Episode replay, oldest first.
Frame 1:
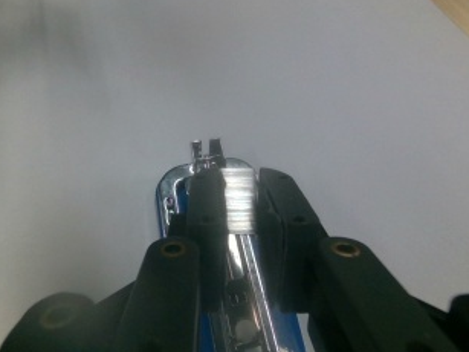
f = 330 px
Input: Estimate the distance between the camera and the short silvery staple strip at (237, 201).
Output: About 9cm.
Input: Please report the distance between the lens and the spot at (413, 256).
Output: About 18cm.
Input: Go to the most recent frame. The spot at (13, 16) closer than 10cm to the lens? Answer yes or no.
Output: No.
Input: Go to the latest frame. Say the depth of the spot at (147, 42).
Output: About 26cm.
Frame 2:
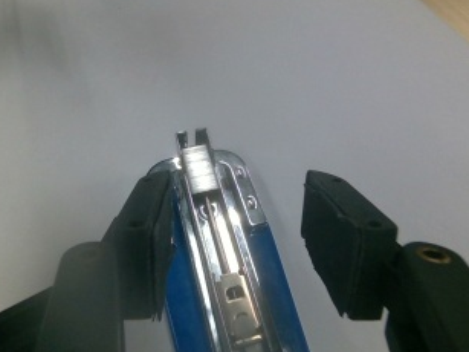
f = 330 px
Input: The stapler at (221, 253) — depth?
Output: About 13cm.
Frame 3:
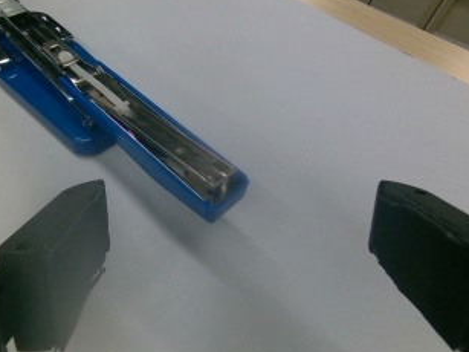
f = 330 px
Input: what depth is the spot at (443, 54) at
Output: About 34cm.
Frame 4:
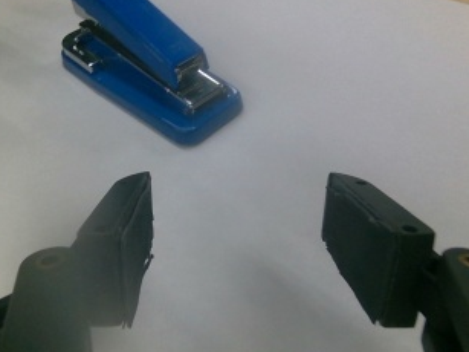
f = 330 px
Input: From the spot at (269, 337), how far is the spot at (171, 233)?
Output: About 6cm.
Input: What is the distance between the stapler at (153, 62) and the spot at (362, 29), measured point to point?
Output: About 17cm.
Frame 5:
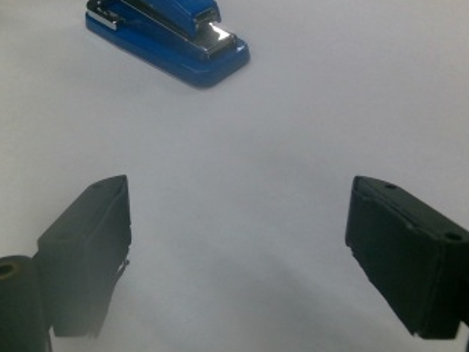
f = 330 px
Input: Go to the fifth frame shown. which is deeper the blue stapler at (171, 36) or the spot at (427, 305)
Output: The blue stapler at (171, 36).
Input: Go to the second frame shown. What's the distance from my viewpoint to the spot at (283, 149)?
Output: About 20cm.
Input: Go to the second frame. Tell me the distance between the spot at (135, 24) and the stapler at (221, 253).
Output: About 21cm.
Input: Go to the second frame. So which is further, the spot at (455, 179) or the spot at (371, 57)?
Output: The spot at (371, 57).
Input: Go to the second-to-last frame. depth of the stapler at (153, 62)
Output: About 17cm.
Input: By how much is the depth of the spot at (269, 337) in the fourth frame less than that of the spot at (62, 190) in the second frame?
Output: 5cm.
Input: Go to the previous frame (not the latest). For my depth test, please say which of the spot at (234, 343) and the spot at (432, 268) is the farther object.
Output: The spot at (234, 343).
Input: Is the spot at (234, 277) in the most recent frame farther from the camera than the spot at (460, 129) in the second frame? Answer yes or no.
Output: No.
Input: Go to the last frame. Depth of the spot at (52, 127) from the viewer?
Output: About 18cm.
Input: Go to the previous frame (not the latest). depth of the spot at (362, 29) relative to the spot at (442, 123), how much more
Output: About 6cm.
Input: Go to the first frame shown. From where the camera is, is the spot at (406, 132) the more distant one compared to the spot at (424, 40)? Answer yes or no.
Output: No.
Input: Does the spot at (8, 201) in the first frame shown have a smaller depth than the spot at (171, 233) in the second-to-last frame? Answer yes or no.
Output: No.
